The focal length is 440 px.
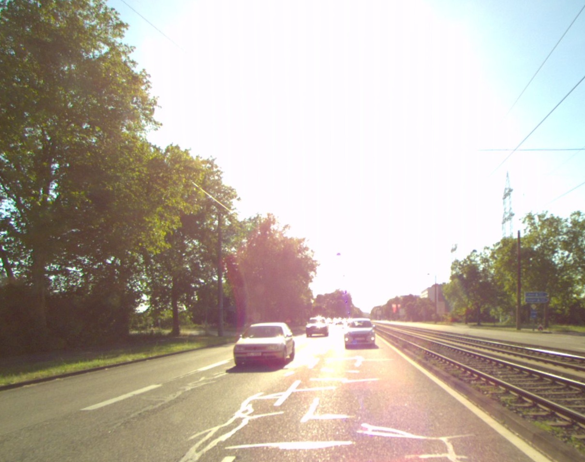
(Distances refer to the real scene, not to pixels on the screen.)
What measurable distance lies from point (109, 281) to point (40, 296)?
3.70 meters

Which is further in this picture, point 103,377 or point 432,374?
point 103,377

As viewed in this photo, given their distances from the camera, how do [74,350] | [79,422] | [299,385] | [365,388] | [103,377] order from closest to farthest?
[79,422] → [365,388] → [299,385] → [103,377] → [74,350]

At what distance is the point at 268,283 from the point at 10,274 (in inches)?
1546

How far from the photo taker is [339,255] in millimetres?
44385

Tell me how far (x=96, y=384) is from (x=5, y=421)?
14.4 feet

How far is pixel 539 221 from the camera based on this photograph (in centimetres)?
5150

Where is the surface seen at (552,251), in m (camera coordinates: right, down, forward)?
(30.94, 2.13, 49.37)

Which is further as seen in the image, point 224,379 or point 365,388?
point 224,379

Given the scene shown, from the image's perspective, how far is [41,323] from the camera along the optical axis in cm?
2477

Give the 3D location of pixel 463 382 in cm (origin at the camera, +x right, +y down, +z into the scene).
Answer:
(429, 373, 1012)

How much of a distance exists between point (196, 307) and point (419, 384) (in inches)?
1405

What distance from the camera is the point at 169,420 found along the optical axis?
747 centimetres

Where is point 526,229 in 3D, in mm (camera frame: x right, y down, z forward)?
(28860, -389, 52018)

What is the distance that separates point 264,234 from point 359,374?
51966mm

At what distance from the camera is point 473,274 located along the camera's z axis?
75.6 meters

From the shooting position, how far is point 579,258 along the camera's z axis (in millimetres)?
46095

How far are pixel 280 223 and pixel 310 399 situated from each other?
57.3 meters

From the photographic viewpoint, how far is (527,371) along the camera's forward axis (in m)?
11.8

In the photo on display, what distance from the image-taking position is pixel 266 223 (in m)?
64.9

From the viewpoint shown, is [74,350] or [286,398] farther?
[74,350]

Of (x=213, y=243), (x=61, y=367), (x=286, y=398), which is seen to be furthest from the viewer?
(x=213, y=243)

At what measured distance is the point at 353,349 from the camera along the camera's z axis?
2144cm
